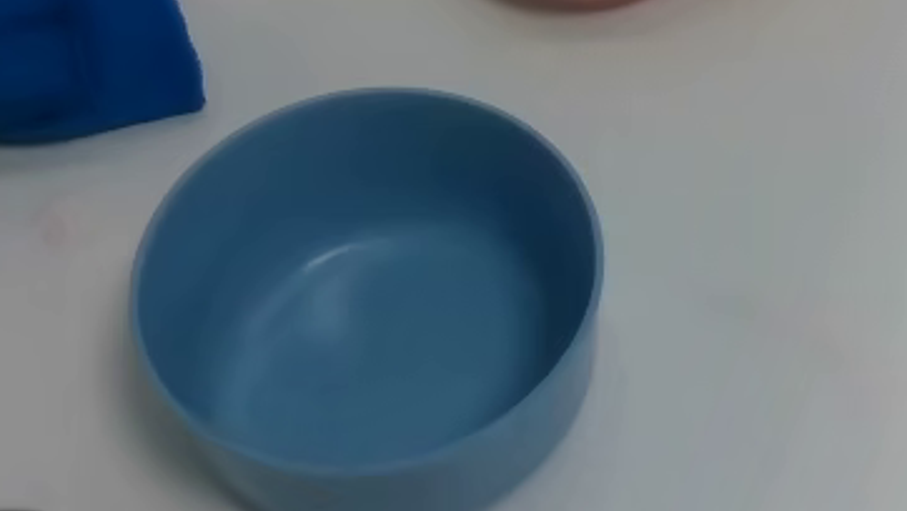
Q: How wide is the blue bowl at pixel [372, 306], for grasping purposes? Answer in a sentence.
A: The true width of the blue bowl at pixel [372, 306] is 12 cm.
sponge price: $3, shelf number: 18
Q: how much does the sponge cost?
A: $3
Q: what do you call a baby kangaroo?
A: a joey
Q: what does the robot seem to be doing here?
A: it's hard to tell, but it may be about to put something in the container below it.
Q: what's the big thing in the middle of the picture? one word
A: bowl
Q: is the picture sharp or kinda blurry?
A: a bit blurry
